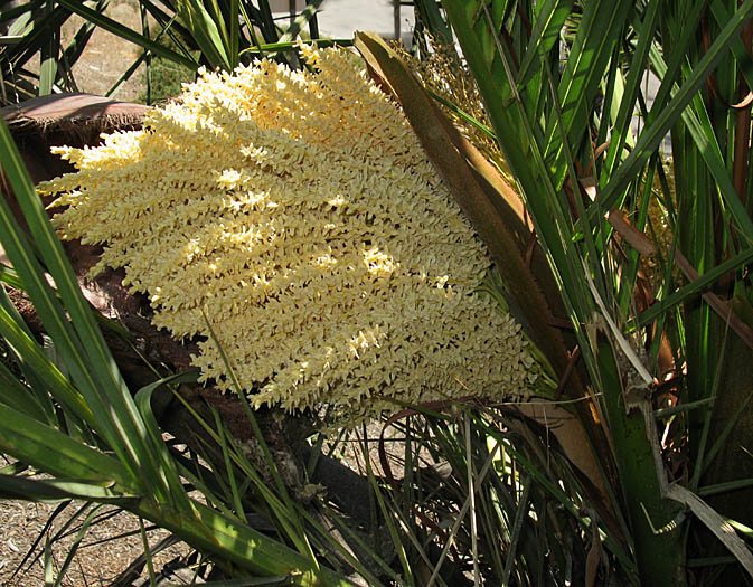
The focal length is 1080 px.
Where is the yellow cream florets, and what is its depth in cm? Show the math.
Position in the image: (298, 240)
Opposite edges: (106, 136), (533, 378)
Apparent span = sqrt((533 - 106)^2 + (378 - 136)^2) = 491 px
Physical span: about 38.0 cm
Depth = focal length * physical span / apparent span = 1080 * 38.0 / 491 = 83.6 cm
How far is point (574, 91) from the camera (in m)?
0.767
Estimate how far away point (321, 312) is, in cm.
81.9
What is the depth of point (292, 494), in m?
0.908
